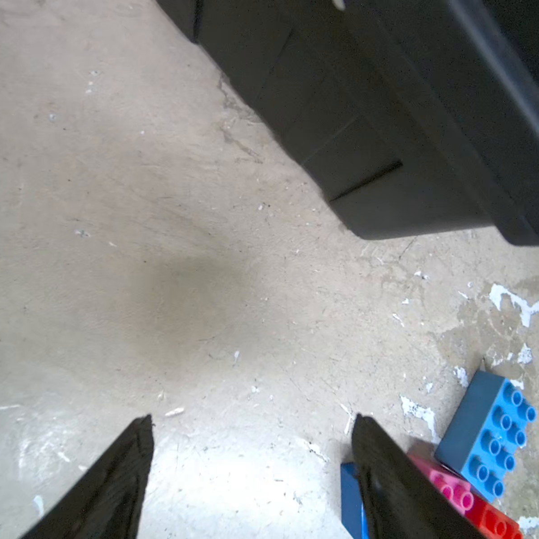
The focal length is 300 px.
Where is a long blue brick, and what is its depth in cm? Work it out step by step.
Position in the image: (487, 434)
Edges: (464, 480), (514, 385)
Apparent size = √((514 − 464)² + (480 − 385)²) = 107 px
Actual size ≈ 6.2 cm
Distance from the camera = focal length × actual size / apparent size = 300 × 6.2 / 107 = 17.4 cm
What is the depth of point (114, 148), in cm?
14.9
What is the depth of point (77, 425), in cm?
13.7
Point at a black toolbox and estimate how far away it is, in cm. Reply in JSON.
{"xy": [482, 116], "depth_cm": 7.7}
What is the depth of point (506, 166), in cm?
8.1
